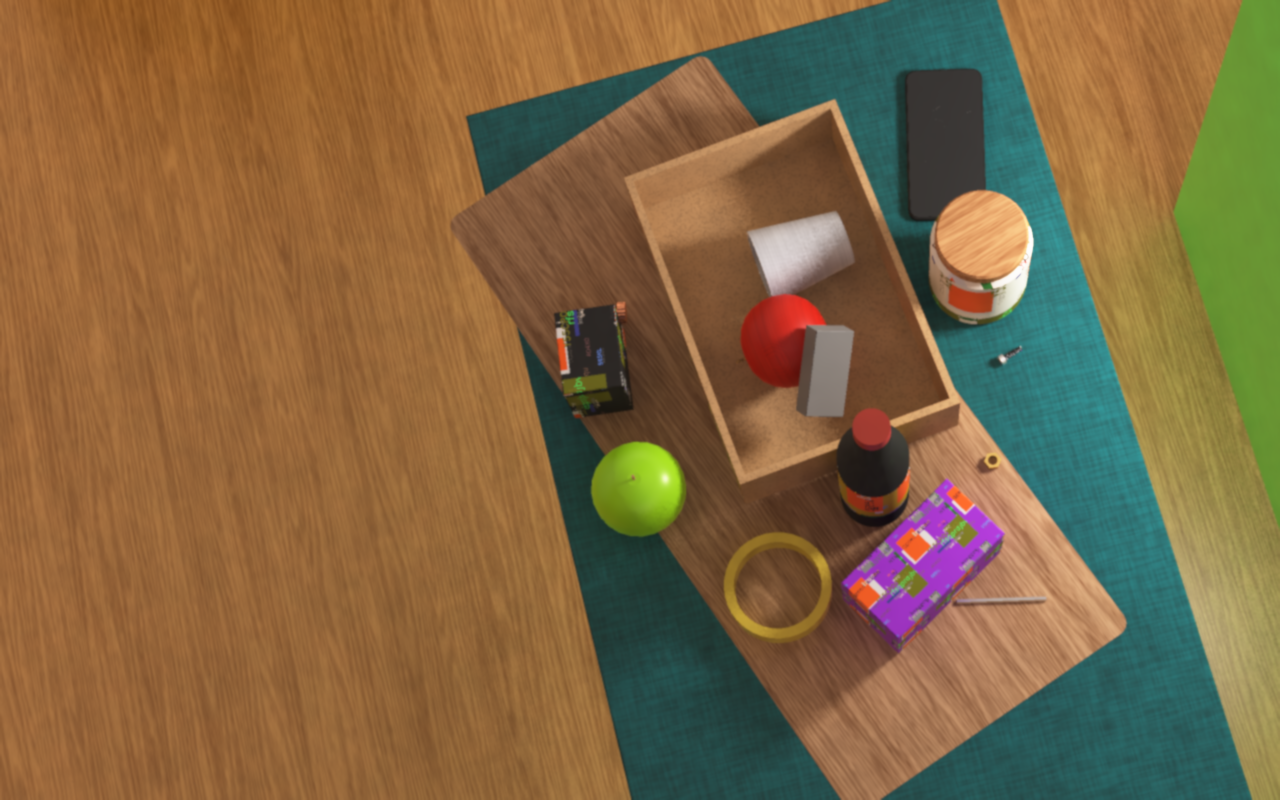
distance from point (1256, 390) to the box near (922, 565) is roughly 3.3 ft
In the real scene, point (683, 321) and the block near (824, 370) are separated by 0.4 ft, point to point.
The camera sees point (683, 321) at a depth of 6.7 ft.
Of the block near (824, 370) and point (350, 508), the camera is closer to the block near (824, 370).
Relative to the camera, the box near (922, 565) sits at a depth of 6.4 ft.
The distance from the camera to point (980, 145) comes out to 7.0 ft.
From where the picture was taken, point (1256, 390) is about 9.3 ft away.
Point (800, 245) sits 6.7 ft from the camera.
